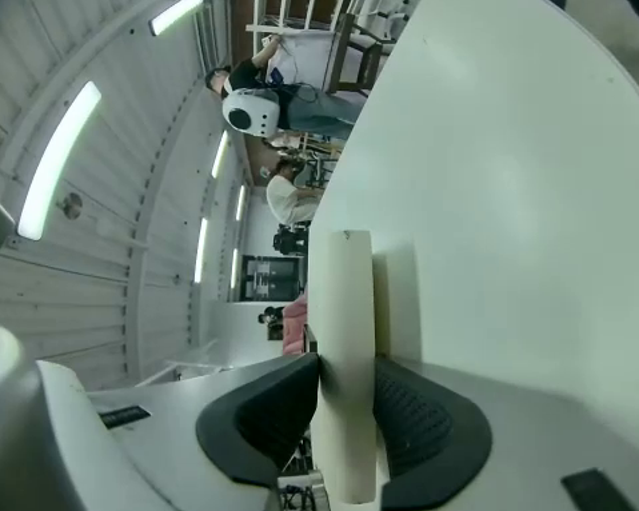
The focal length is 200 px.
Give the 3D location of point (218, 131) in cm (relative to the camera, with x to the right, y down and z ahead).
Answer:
(-256.7, -300.6, 431.1)

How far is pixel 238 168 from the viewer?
18.628 feet

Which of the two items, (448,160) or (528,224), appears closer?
(528,224)

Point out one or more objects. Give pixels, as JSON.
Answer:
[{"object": "slab", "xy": [350, 312]}]

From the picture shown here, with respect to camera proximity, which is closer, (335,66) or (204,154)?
(335,66)

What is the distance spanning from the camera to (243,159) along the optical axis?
5.486 metres

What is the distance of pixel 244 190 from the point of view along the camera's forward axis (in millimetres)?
5787

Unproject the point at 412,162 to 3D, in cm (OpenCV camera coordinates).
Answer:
(5.1, -5.3, 9.8)

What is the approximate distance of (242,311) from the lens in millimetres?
4924

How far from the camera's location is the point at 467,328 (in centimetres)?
6.0

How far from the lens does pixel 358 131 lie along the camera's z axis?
19.5 centimetres

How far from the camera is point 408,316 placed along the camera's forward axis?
10.2 cm

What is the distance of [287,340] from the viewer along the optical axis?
2203 mm

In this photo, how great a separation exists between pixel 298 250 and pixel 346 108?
3.288m

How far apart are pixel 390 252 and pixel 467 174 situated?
71mm

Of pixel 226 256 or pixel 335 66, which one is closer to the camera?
pixel 335 66

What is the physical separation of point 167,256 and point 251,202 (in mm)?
3287

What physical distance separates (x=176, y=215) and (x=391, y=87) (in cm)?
402.5
